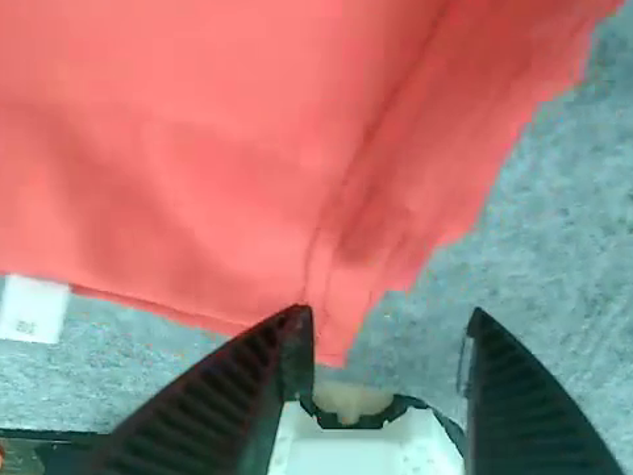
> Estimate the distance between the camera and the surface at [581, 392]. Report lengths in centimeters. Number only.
23.7
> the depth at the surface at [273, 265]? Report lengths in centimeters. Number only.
19.4
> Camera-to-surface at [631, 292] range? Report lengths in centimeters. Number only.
19.8
